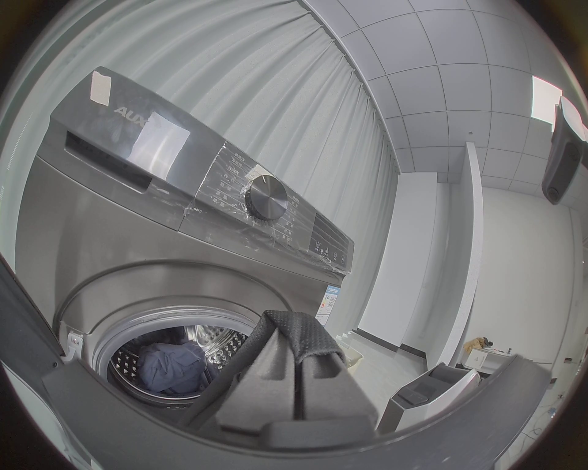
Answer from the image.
### Find the difference in distance from the camera, the point at 269,120 versus the point at 155,224.
Depth difference is 62.5 centimetres.

### From this vantage point, how far off is the point at 178,287?
Close to 16.3 centimetres.

### Give me the depth of the point at 234,108.
Roughly 62.9 centimetres.

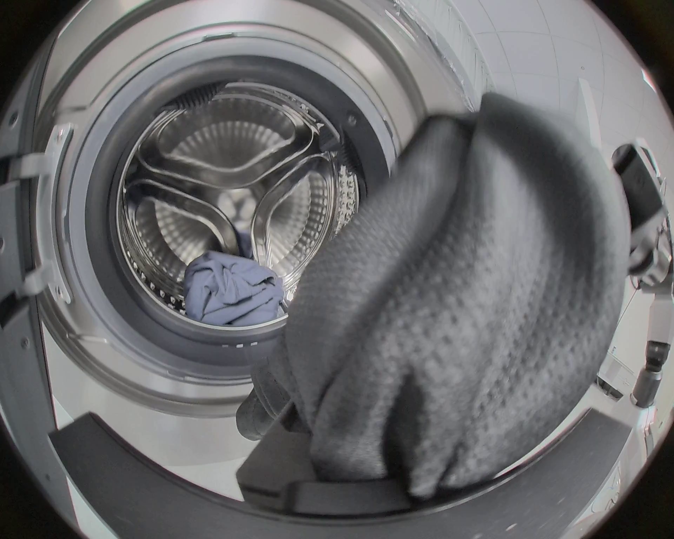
### From this vantage point, how far off is the point at 267,210?
Close to 38.2 centimetres.

### Give me the depth of the point at 191,358.
Roughly 14.4 centimetres.

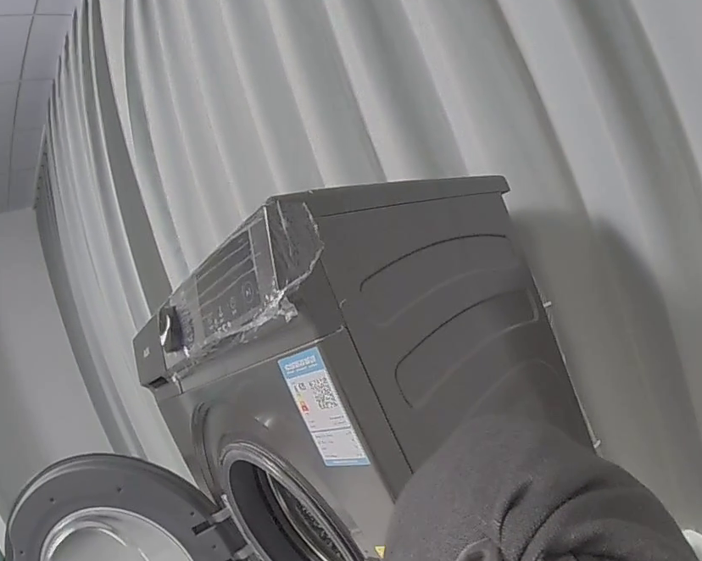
### From this vantage point, how far off is the point at 191,190?
Close to 155.4 centimetres.

### Give me the depth of the point at 354,98.
Roughly 107.1 centimetres.

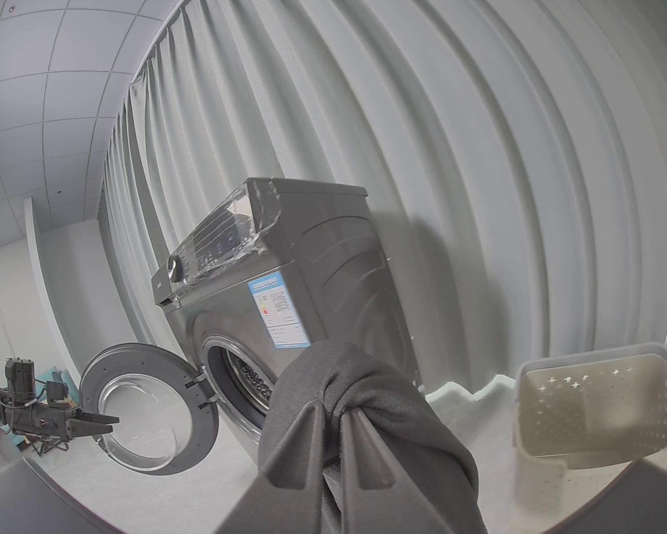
### From this vantage point, how far off is the point at 137,194?
Close to 128.6 centimetres.

### Give me the depth of the point at 389,325.
Roughly 51.0 centimetres.

